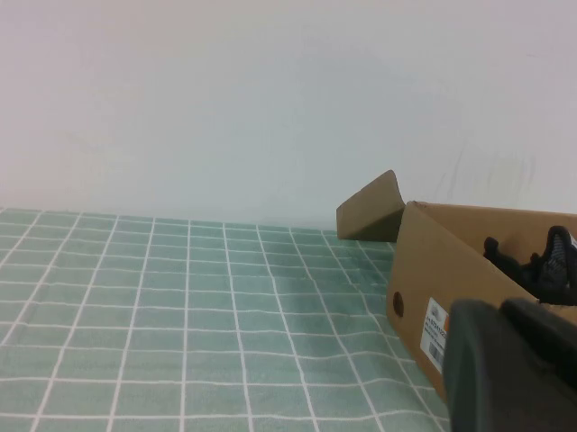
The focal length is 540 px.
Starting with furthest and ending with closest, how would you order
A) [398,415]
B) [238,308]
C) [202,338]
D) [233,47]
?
[233,47]
[238,308]
[202,338]
[398,415]

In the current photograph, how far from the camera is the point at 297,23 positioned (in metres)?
0.667

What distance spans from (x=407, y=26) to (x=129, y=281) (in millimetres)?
455

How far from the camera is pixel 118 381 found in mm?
403

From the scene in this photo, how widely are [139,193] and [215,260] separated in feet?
0.565

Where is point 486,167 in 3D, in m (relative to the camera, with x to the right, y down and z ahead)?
(0.285, -0.080, 0.776)

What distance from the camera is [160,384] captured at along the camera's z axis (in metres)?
0.405

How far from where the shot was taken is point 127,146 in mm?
703

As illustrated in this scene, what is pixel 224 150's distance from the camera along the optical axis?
2.361 ft

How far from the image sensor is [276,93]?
0.697m

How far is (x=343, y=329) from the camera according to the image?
514mm

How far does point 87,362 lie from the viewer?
0.420 metres

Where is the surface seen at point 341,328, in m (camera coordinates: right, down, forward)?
(0.053, 0.099, 0.515)

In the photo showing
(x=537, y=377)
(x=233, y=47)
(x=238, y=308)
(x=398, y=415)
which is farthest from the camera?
(x=233, y=47)

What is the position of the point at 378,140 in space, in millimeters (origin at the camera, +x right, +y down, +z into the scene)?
(126, -114, 740)

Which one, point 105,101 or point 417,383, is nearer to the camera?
point 417,383

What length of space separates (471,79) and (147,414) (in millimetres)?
583

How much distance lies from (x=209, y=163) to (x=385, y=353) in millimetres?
363

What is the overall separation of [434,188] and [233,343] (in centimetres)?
43.0

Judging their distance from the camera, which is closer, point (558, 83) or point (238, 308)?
point (238, 308)

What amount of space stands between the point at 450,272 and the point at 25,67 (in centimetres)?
54.2

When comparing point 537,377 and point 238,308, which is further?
point 238,308

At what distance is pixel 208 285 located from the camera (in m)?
0.569
